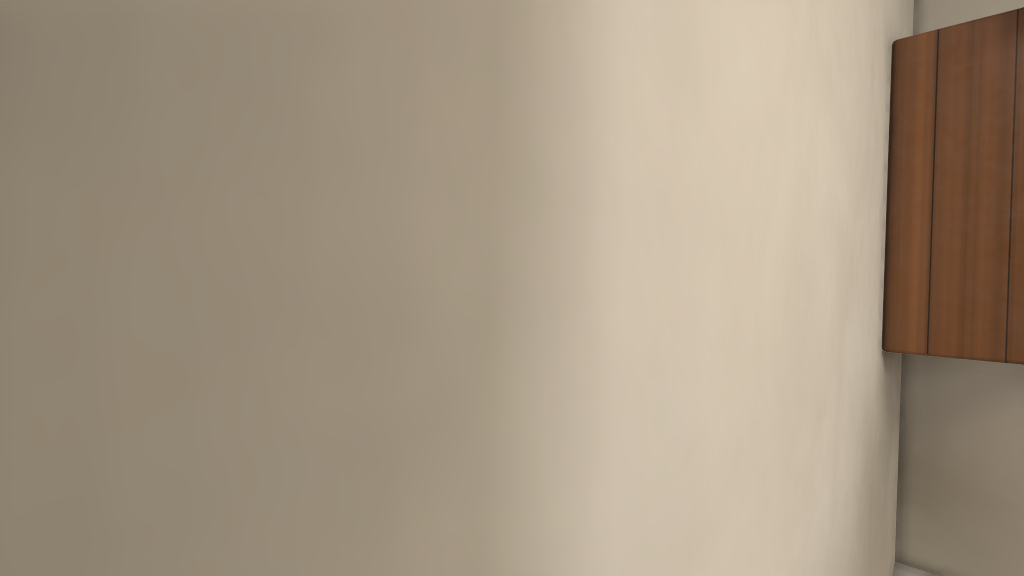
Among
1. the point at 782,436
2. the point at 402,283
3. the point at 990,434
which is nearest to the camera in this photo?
the point at 402,283

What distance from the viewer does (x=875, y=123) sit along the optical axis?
904 millimetres

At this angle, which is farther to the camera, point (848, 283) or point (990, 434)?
point (990, 434)

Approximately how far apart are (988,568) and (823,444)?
1572mm

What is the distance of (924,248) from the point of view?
1046 mm

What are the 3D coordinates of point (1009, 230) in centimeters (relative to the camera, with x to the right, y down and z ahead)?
(100.5, -11.6, 95.9)

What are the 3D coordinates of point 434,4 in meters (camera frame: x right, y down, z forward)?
(-0.022, -0.079, 0.133)

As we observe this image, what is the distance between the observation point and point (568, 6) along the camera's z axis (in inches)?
7.04

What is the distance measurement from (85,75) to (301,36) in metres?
0.041

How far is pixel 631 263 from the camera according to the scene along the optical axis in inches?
8.64

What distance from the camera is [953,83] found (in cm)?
101.9

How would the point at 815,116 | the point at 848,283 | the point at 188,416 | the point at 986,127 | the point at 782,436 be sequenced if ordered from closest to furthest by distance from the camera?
1. the point at 188,416
2. the point at 782,436
3. the point at 815,116
4. the point at 848,283
5. the point at 986,127

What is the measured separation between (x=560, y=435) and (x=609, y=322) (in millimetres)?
54

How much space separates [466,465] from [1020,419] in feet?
6.744

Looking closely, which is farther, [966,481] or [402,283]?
[966,481]

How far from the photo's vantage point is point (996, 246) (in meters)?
0.971

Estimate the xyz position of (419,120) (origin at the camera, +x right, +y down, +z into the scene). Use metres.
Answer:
(-0.025, -0.046, 0.130)

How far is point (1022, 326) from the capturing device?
0.944 meters

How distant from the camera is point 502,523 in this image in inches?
6.26

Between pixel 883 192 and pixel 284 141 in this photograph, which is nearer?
pixel 284 141

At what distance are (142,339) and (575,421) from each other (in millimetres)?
145

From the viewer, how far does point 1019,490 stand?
1.440m

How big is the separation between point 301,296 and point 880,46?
1.226 m
